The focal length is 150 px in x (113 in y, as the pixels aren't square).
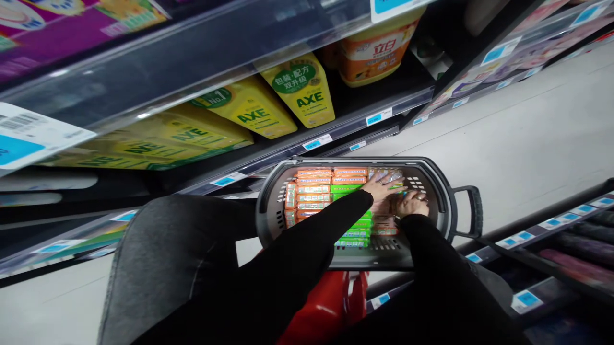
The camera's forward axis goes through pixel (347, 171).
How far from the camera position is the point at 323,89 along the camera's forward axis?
10.02 inches

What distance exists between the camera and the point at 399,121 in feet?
2.211

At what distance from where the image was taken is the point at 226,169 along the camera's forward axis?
0.399 metres

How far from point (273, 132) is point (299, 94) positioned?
0.151 meters

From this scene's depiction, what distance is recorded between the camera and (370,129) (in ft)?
2.202

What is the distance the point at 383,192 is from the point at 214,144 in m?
0.431

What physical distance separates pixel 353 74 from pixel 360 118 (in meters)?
0.115

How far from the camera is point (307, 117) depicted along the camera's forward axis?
1.060ft

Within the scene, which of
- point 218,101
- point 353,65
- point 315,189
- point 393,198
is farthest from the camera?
point 393,198

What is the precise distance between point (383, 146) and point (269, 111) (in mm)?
626

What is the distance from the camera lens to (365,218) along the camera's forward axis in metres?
0.470

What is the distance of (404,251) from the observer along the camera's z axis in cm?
43.6

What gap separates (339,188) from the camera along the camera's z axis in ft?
1.565

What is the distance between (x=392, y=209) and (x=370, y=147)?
433mm

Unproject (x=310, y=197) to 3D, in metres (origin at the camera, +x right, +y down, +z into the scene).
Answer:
(-0.116, 0.108, 0.478)

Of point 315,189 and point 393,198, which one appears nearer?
point 315,189

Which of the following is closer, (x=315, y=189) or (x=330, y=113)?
(x=330, y=113)

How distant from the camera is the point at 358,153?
78.3 cm

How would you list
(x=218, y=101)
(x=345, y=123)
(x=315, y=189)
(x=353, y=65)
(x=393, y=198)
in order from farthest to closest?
(x=393, y=198), (x=315, y=189), (x=345, y=123), (x=353, y=65), (x=218, y=101)

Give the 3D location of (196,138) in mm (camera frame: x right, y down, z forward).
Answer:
(-278, -79, 283)

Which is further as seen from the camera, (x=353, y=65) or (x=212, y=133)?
(x=353, y=65)

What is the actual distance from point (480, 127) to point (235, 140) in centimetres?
105.4

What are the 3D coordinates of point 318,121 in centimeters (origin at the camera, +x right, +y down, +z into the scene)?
(-7.0, -15.4, 36.0)
